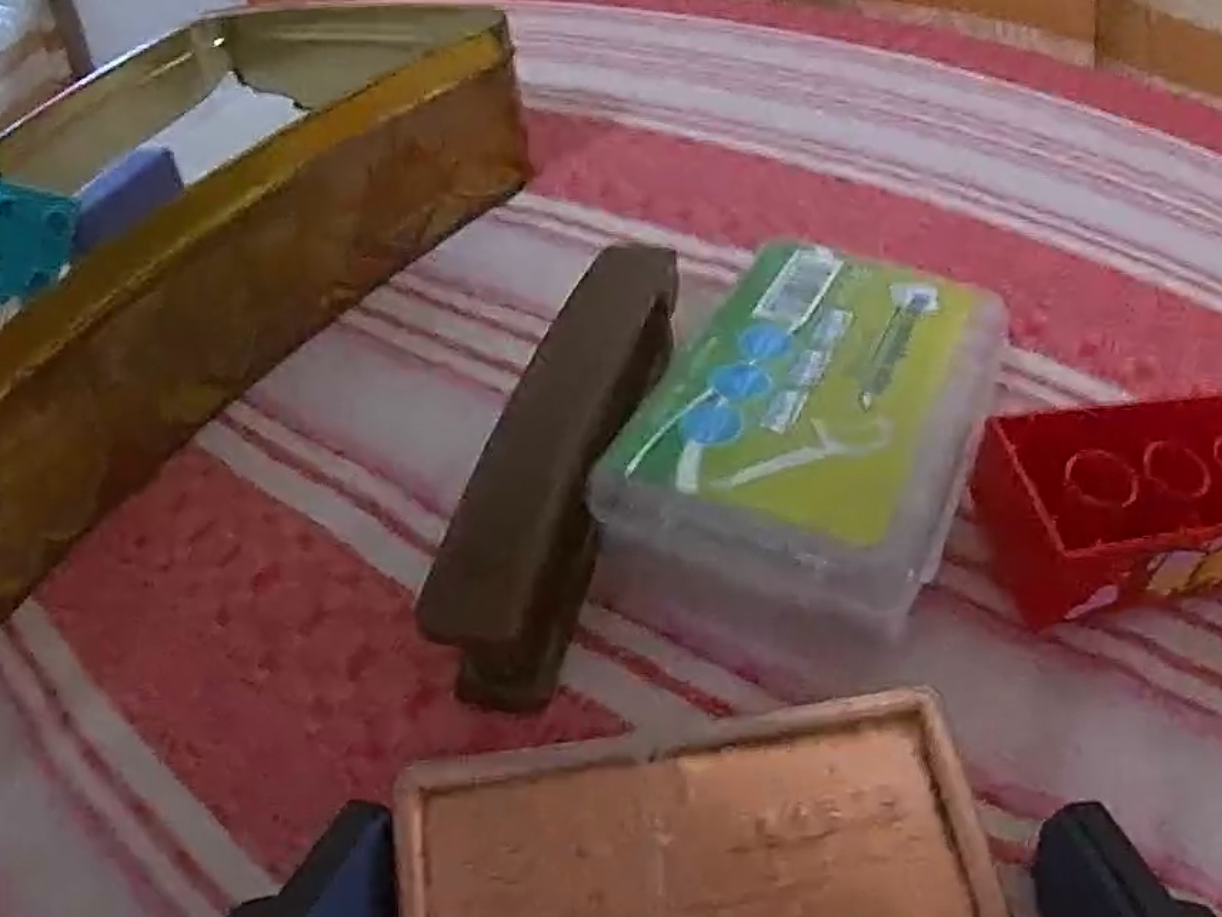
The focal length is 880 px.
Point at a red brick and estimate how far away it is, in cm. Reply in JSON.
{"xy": [1154, 489], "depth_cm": 13.2}
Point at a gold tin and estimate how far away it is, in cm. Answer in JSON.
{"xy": [140, 389], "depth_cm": 16.0}
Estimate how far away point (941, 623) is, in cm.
14.2
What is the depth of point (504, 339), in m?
0.192
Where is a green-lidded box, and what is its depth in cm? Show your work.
Pixel: (797, 432)
Edges: (666, 373), (967, 476)
Size in pixels = √((967 - 666)² + (476 - 373)²) = 318 px
Actual size ≈ 5.2 cm
Distance = focal length × actual size / size in pixels = 880 × 5.2 / 318 = 14.4 cm
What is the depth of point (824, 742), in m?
0.111
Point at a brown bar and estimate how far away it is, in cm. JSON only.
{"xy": [554, 474], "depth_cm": 13.2}
